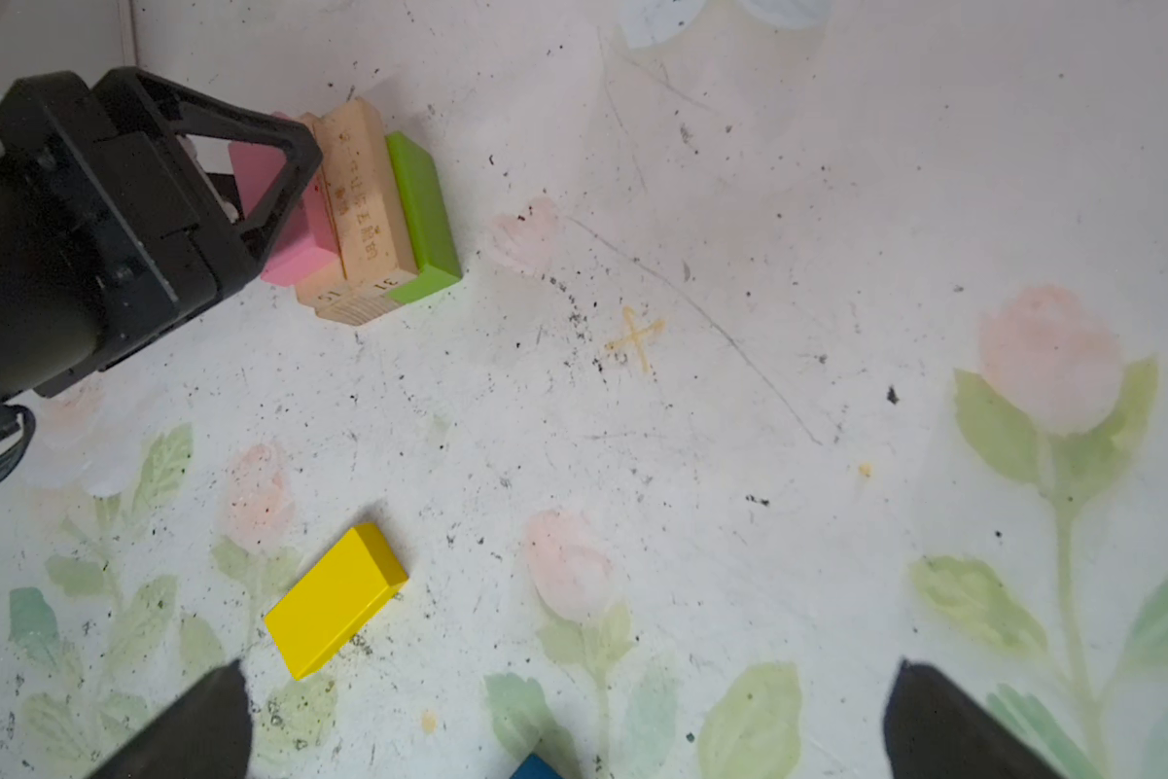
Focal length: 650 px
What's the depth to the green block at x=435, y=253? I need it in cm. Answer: 27.7 cm
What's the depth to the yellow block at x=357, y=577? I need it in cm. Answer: 27.5 cm
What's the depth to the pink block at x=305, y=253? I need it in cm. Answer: 25.4 cm
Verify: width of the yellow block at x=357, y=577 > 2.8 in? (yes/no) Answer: no
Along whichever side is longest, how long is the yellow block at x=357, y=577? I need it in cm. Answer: 6.3 cm
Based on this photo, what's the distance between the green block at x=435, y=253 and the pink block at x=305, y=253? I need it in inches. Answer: 2.0 in
